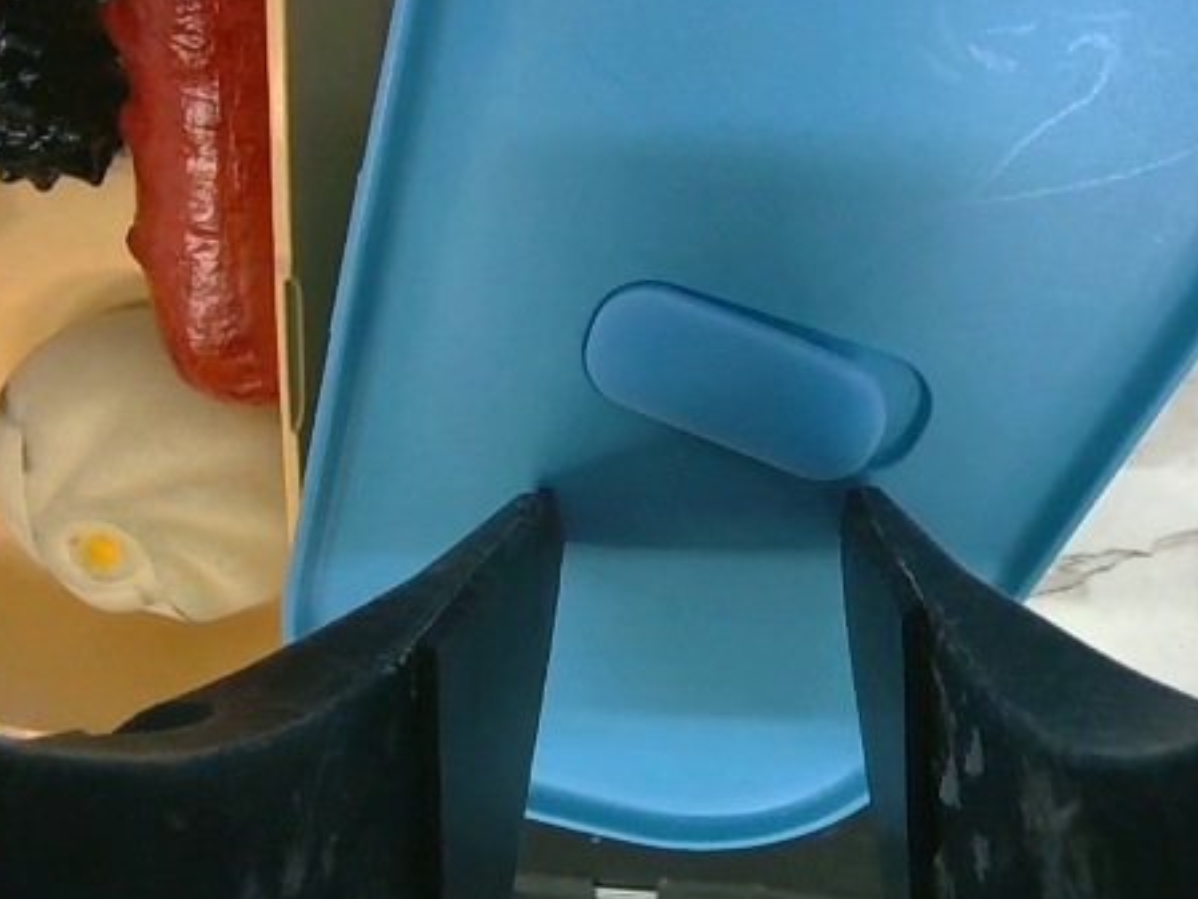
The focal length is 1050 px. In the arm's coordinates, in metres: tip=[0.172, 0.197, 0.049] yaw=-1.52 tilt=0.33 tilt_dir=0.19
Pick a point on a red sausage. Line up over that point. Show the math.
Red sausage: pixel (188, 25)
Going straight down, the gripper lands at: (698, 515)
Error right in the image ≈ -0.062 m
Error up in the image ≈ 0.066 m
Image right, in the arm's axes = (cos(yaw), sin(yaw)) = (cos(-1.52), sin(-1.52)) = (0.051, -0.999)
Image up, in the arm's axes = (-sin(yaw), cos(yaw)) = (0.999, 0.051)
Move = error right × image right + error up × image up = -0.062 × (0.051, -0.999) + 0.066 × (0.999, 0.051) = (0.063, 0.065) m
Target = tip + move = (0.172, 0.197) + (0.063, 0.065) = (0.235, 0.262) m
Distance to move = √(0.063² + 0.065²) = 0.091 m
Already lined up (within 0.02 m)? 0.091 ≥ 0.02, so no
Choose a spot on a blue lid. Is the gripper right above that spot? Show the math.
Blue lid: pixel (865, 92)
Going straight down, the gripper lands at: (698, 515)
Error right in the image ≈ 0.020 m
Error up in the image ≈ 0.061 m
Image right, in the arm's axes = (cos(yaw), sin(yaw)) = (cos(-1.52), sin(-1.52)) = (0.051, -0.999)
Image up, in the arm's axes = (-sin(yaw), cos(yaw)) = (0.999, 0.051)
Move = error right × image right + error up × image up = 0.020 × (0.051, -0.999) + 0.061 × (0.999, 0.051) = (0.062, -0.017) m
Target = tip + move = (0.172, 0.197) + (0.062, -0.017) = (0.234, 0.180) m
Distance to move = √(0.062² + (-0.017)²) = 0.064 m
Lined up (within 0.02 m)? 0.064 ≥ 0.02, so no
